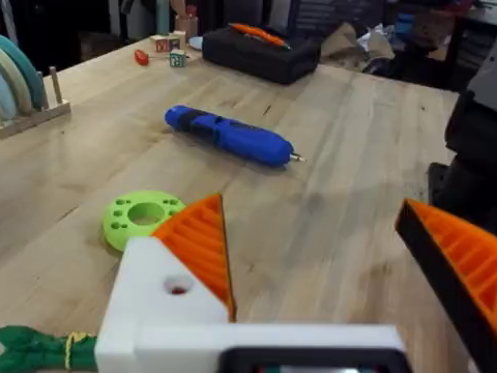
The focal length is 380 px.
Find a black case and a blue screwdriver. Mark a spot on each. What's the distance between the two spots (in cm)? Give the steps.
Black case: pixel (235, 51), depth ≈ 82.3 cm
Blue screwdriver: pixel (254, 143), depth ≈ 51.5 cm
Difference across the image ≈ 24.0 cm
Depth difference = 82.3 - 51.5 = 30.8 cm
Straight-line distance = √(difference across the image² + depth difference²) = √(24.0² + 30.8²) = 39.0 cm
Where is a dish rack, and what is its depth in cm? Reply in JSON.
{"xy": [5, 128], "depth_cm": 53.5}
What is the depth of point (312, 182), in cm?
51.0
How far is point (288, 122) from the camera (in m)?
0.654
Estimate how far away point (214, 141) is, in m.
0.550
